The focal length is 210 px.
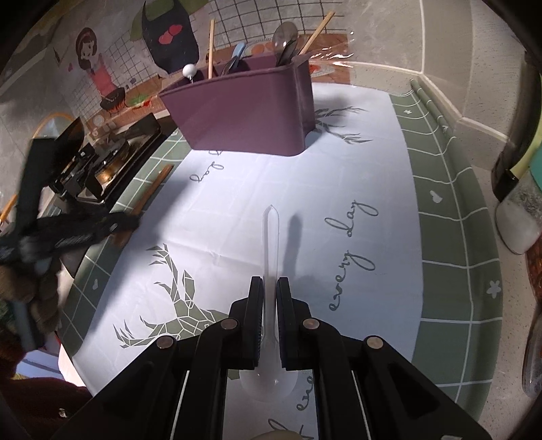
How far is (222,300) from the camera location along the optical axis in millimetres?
150

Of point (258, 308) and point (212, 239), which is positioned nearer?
point (258, 308)

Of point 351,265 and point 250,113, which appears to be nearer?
point 351,265

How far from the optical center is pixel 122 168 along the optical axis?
0.30 m

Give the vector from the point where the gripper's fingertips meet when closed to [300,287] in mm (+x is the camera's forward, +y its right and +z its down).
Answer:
(14, 20, 4)

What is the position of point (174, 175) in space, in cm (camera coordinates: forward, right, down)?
(26.1, -13.2, -7.6)

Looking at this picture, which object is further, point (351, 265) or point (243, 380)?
point (351, 265)

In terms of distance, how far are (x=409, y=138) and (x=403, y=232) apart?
0.488 feet

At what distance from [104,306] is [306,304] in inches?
8.69

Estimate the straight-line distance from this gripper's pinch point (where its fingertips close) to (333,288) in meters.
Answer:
0.04

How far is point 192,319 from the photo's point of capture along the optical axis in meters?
0.15

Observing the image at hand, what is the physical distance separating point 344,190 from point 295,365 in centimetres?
15.8

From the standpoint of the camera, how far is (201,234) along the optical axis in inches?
7.51

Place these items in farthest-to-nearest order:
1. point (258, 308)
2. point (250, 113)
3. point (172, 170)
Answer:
point (172, 170) > point (250, 113) > point (258, 308)

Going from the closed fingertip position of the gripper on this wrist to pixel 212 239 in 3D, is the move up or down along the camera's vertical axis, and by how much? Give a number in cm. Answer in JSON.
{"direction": "up", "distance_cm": 2.8}

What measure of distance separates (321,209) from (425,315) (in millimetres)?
122

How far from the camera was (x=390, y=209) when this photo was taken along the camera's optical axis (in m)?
0.16

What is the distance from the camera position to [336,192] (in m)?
0.18

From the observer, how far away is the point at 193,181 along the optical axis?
0.24m

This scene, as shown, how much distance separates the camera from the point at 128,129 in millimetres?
321

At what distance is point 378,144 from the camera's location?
20.8 centimetres

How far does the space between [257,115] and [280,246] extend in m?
0.14

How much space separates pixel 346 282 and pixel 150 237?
0.659ft

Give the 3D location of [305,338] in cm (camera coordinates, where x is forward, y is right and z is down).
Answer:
(7.4, 1.4, 4.3)

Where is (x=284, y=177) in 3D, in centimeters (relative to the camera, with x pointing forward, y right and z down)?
(20.8, 1.4, -5.3)

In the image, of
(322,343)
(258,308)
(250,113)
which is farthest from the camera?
(250,113)

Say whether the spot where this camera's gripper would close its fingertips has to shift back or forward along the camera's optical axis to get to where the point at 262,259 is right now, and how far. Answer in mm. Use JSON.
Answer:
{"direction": "forward", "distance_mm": 33}
